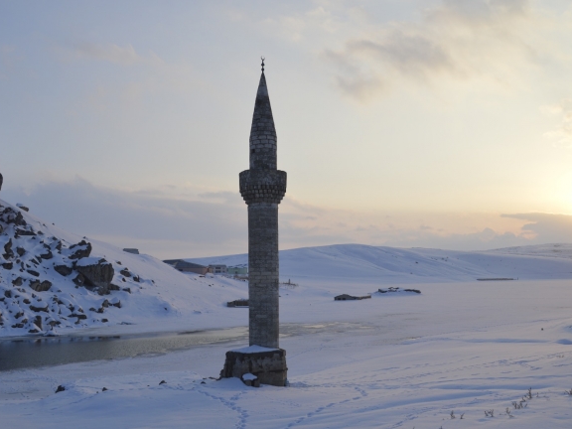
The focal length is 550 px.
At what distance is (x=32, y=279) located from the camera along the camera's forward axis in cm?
3937

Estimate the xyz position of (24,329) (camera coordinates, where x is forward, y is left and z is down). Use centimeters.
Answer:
(3491, 1667, 731)

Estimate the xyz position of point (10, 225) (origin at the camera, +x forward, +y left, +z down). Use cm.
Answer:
(4364, 2195, 91)

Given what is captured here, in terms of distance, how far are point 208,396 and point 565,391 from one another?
877 centimetres

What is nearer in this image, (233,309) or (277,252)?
(277,252)

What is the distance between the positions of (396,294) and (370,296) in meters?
4.65

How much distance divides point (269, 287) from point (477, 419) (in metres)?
9.51

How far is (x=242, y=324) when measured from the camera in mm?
40614

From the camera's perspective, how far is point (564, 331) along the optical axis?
2553 centimetres

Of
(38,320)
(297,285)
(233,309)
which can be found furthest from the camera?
(297,285)

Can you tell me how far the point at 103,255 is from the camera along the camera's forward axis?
51376mm

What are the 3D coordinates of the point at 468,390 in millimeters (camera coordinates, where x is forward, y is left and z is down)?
(12985, -4306, 4165)

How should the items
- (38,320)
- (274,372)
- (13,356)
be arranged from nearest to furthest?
(274,372) → (13,356) → (38,320)

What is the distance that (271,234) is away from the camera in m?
18.7

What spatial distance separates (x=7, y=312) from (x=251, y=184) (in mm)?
25277

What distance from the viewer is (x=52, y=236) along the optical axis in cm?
4640

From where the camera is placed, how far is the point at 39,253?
4312 cm

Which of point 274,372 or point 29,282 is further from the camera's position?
point 29,282

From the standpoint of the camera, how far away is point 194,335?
34.7 metres

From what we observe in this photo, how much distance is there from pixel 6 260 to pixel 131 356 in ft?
60.9

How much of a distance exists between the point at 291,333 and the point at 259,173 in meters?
18.3

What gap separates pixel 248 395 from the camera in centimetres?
1539

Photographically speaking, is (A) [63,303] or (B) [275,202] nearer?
(B) [275,202]
